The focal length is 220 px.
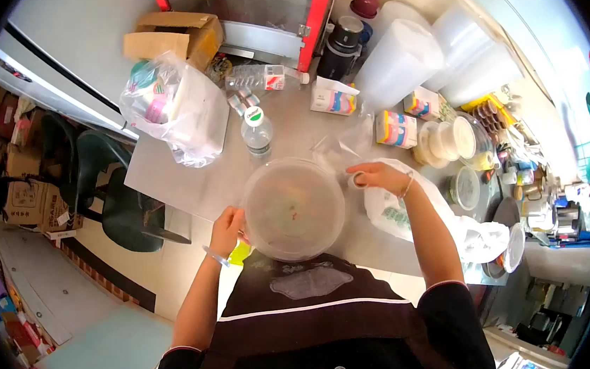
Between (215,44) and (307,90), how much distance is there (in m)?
0.292

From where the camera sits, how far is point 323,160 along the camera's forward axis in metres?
0.571

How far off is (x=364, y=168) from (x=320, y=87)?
9.34 inches

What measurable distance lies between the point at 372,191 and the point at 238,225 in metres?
0.324

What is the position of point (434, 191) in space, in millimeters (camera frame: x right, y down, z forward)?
(384, 19, 507)

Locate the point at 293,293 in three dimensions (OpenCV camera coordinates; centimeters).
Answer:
(-0.2, 14.5, 26.4)

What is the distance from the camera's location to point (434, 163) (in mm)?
551

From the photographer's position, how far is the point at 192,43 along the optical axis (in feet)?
1.135

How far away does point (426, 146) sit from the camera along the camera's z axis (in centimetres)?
54.2

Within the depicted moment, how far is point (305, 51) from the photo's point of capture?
47.4 centimetres

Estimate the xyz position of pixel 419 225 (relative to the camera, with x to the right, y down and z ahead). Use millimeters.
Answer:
(242, 79, 364)

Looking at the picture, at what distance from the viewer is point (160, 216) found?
2.510 ft

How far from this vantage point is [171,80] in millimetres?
408

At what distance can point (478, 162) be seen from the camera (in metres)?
0.629

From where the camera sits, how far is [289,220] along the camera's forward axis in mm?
465
